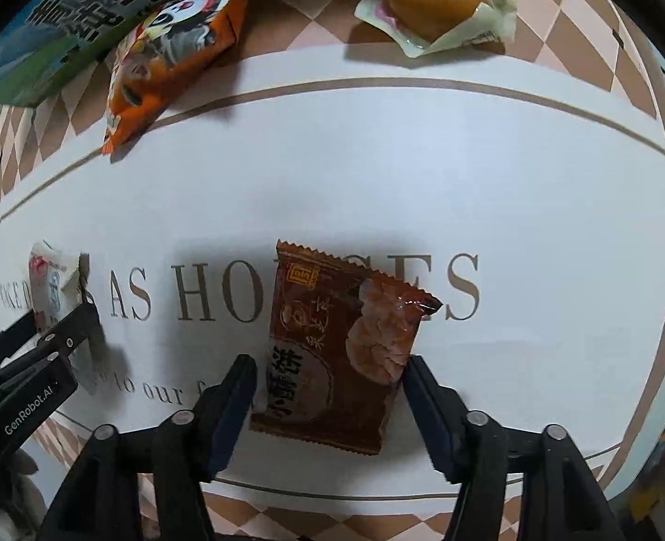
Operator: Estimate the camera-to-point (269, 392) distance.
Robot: 10.3 centimetres
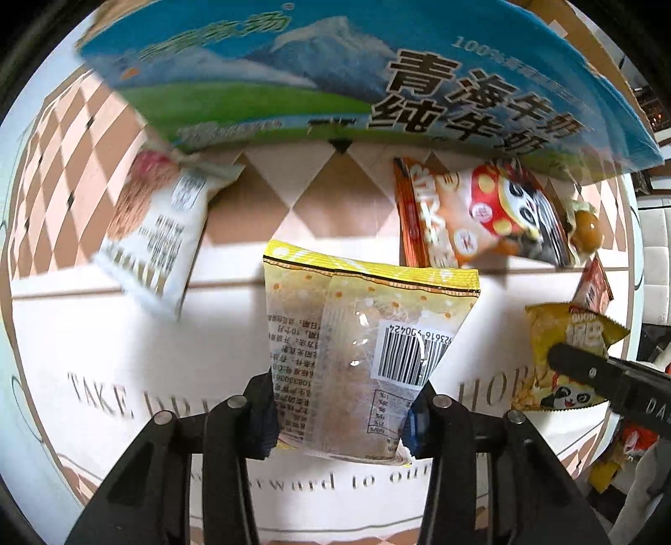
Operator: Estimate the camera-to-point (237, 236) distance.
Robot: 11.4 centimetres
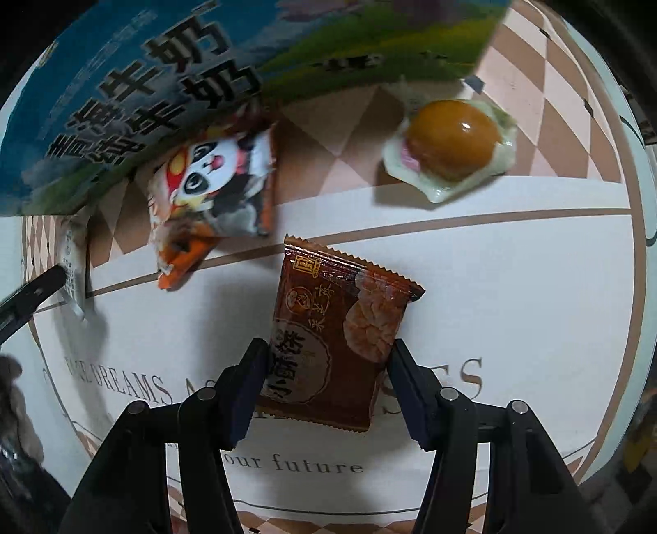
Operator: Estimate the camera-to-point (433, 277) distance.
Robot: 10.7 centimetres
